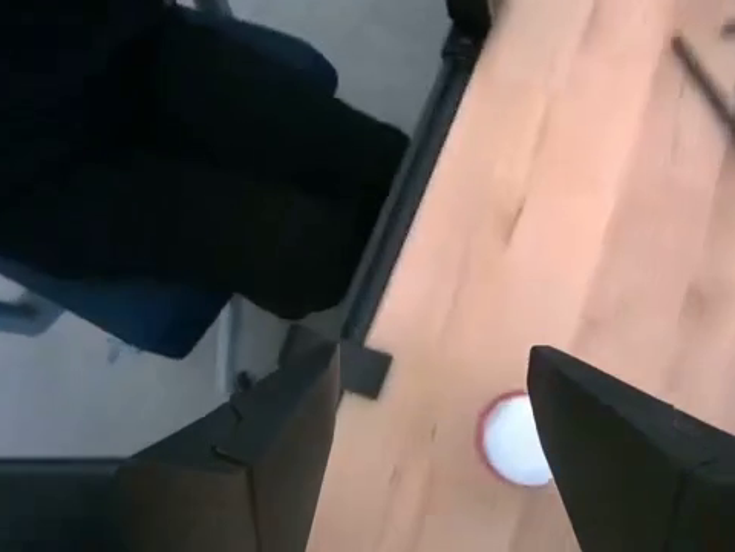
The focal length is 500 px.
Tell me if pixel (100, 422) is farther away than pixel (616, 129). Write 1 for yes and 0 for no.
1
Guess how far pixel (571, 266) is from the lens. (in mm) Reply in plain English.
The camera depth at pixel (571, 266) is 257 millimeters.
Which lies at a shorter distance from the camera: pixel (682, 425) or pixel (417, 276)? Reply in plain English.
Out of pixel (682, 425) and pixel (417, 276), closest to the camera is pixel (682, 425).
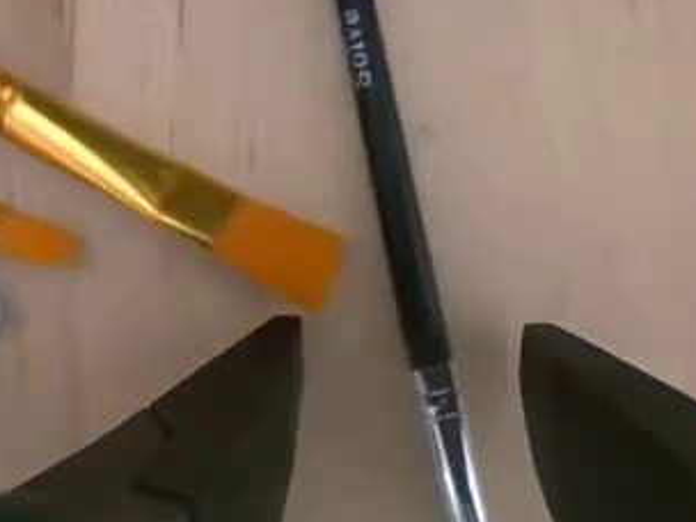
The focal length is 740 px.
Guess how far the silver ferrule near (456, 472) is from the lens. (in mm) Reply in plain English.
The camera depth at the silver ferrule near (456, 472) is 113 millimeters.
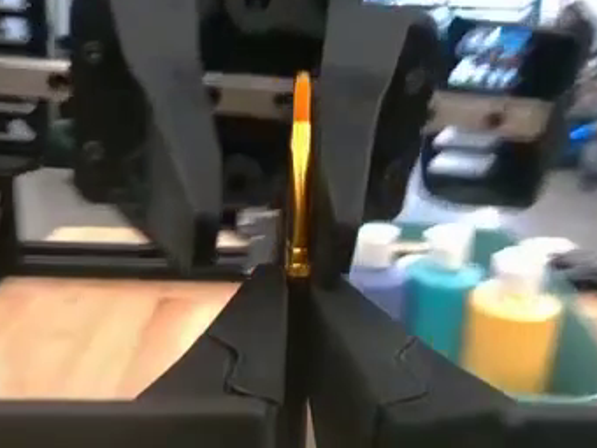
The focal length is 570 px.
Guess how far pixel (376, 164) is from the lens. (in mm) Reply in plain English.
The camera depth at pixel (376, 164) is 150 millimeters.
